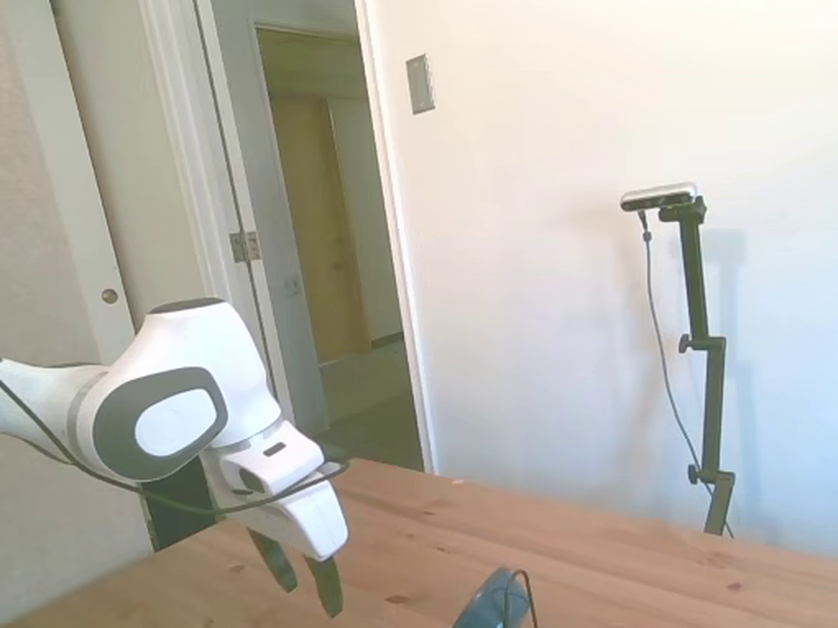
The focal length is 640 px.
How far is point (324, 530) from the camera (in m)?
0.60
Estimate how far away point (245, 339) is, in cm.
59.6
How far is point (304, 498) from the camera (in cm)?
58.9
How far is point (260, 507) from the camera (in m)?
0.65
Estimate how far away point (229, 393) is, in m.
0.58
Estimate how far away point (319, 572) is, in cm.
65.0
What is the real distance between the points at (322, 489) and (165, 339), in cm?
19.1
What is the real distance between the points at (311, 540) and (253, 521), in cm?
11.7
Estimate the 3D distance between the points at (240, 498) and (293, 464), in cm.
12.6
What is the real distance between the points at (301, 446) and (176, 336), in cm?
14.8
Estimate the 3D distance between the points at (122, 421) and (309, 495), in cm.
17.2
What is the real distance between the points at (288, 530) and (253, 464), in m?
0.08
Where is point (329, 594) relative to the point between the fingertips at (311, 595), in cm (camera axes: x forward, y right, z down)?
-4.7, 2.9, -1.7
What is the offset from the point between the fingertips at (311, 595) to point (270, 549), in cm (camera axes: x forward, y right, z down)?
0.4, -4.7, -5.0
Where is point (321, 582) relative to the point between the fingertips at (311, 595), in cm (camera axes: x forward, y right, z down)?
-6.0, 2.3, -3.3
